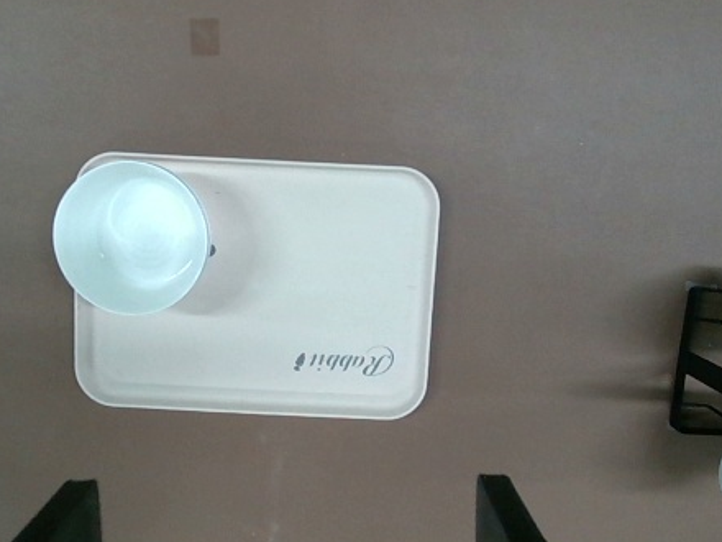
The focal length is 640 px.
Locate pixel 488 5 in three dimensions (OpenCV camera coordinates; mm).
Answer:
(105, -219, 520)

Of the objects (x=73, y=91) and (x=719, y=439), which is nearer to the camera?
(x=73, y=91)

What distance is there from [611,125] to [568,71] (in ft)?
0.193

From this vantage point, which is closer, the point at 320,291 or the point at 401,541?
the point at 320,291

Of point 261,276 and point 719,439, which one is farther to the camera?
point 719,439

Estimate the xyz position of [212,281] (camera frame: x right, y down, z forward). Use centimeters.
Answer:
(-12.9, 0.9, 54.5)

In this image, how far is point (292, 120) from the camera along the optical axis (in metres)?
0.528

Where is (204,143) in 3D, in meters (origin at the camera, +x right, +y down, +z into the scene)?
(-0.132, -0.107, 0.528)

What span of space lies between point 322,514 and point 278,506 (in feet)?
0.135

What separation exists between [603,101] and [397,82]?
173 millimetres

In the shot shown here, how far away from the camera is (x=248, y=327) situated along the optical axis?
0.554 m

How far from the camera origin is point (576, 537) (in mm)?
602

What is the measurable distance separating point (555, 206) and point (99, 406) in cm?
43.7

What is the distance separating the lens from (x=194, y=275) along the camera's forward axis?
0.496 meters

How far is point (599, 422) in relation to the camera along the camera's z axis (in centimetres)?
58.4

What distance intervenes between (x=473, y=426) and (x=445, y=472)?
5.0cm

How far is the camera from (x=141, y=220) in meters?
0.523

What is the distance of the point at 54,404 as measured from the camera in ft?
1.831

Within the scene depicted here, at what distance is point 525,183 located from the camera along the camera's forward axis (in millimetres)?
546

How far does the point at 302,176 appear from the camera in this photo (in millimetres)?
535

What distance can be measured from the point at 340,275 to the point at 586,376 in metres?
0.238
